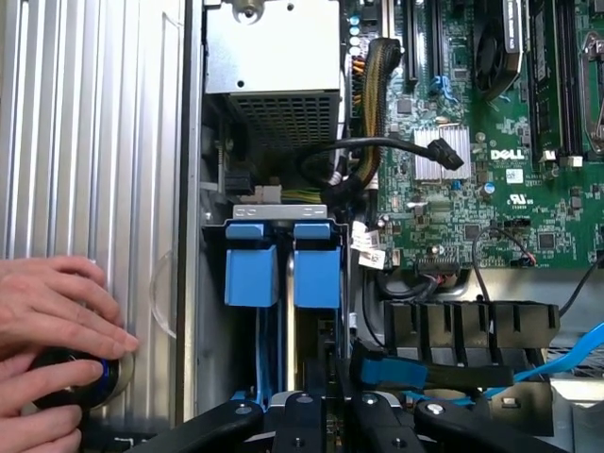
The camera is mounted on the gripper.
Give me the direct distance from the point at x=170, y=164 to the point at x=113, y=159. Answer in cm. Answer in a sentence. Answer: The straight-line distance between the point at x=170, y=164 and the point at x=113, y=159 is 6cm.
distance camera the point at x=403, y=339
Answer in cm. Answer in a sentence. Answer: The distance between the lens and the point at x=403, y=339 is 23cm.
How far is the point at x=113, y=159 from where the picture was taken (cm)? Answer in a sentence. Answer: The distance from the camera to the point at x=113, y=159 is 36cm.
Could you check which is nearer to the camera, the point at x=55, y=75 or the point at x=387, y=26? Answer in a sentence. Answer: Between the point at x=55, y=75 and the point at x=387, y=26, the lens is nearest to the point at x=387, y=26.
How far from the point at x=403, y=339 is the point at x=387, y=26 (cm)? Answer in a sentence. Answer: The distance separating the point at x=387, y=26 and the point at x=403, y=339 is roughly 26cm.
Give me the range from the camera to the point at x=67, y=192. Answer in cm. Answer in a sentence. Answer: In this image, the depth of the point at x=67, y=192 is roughly 36cm.
